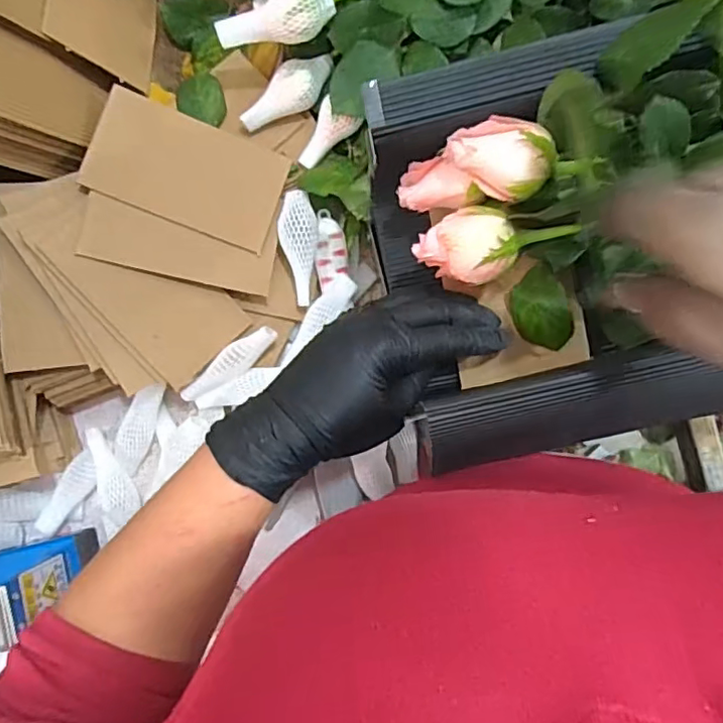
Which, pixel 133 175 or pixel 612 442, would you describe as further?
pixel 612 442

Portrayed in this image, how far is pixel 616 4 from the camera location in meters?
0.435

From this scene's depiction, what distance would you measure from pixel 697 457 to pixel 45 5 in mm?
590

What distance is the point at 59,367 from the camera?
433 mm

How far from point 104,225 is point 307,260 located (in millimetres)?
151

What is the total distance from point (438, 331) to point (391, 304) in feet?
0.097

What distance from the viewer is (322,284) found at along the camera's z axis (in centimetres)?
47.7

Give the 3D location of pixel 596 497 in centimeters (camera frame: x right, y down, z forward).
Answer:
(8.7, 5.1, 22.2)

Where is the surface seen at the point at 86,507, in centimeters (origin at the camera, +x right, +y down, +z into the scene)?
(-23.4, 12.4, 49.7)

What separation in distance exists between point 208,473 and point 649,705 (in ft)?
0.723

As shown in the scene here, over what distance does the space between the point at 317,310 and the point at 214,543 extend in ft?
0.725

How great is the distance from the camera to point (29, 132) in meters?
0.414

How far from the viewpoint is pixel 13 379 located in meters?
0.439

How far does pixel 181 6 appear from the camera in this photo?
0.466 meters

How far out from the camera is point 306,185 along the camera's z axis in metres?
0.464

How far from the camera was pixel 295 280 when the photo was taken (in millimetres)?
465

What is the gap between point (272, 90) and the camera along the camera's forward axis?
45.0 centimetres

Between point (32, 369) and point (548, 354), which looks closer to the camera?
point (548, 354)

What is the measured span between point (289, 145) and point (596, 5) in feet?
0.812

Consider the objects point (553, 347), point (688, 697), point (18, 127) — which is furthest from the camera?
point (18, 127)

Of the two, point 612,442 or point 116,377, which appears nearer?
point 116,377

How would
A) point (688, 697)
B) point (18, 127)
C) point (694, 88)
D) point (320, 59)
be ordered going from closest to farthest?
point (688, 697) < point (694, 88) < point (18, 127) < point (320, 59)

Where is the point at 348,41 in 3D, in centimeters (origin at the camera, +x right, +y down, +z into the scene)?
(-1.0, -23.4, 43.6)
